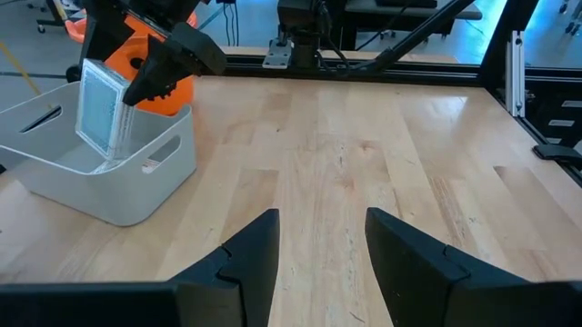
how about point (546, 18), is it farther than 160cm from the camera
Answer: yes
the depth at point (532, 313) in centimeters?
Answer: 4.0
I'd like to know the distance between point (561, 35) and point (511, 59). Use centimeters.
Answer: 376.6
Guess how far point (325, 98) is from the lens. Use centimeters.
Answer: 53.1
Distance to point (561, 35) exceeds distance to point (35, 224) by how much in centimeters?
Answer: 278.7
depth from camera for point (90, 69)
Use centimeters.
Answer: 30.6
